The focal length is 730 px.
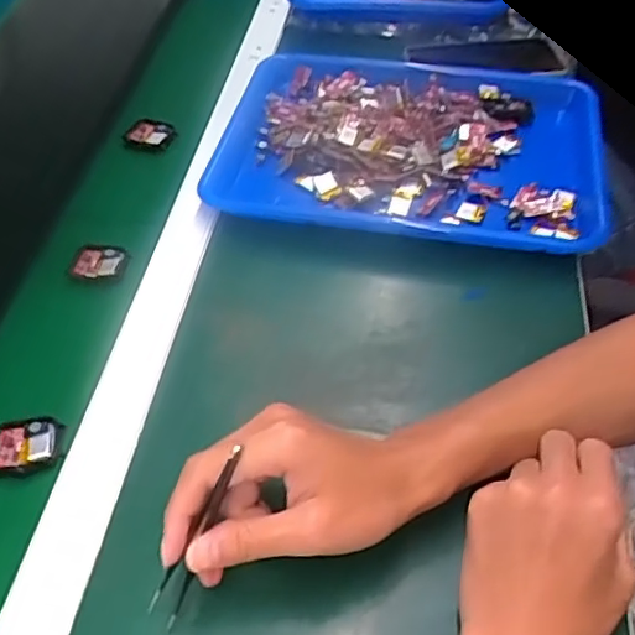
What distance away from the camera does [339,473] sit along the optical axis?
37.4cm

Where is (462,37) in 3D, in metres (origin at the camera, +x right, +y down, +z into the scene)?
(0.155, -0.299, 0.776)

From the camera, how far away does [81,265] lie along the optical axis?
1.907 ft

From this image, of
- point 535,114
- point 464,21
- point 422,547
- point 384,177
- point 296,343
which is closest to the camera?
point 422,547

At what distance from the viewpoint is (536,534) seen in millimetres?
360

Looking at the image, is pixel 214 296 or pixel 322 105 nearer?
pixel 214 296

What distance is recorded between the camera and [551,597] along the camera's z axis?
1.151 ft

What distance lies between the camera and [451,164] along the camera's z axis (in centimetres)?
63.2

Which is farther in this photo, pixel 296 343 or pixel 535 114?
pixel 535 114

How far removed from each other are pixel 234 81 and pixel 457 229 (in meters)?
0.34

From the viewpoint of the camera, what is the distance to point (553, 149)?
65.6cm

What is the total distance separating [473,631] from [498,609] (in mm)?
17

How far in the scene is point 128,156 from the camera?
0.71m

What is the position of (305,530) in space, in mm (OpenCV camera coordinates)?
(-6, 106, 364)

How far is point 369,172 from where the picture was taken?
617mm

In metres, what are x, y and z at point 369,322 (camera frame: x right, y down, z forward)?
(0.038, 0.004, 0.534)

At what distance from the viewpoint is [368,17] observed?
2.664 feet

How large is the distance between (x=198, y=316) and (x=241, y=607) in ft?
0.66

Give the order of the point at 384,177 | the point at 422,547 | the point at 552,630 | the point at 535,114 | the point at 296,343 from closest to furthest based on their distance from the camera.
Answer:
the point at 552,630 → the point at 422,547 → the point at 296,343 → the point at 384,177 → the point at 535,114

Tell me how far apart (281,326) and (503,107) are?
33.9 centimetres

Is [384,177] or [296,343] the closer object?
[296,343]

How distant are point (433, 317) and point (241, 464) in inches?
9.08

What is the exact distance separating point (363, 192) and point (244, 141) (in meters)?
0.13
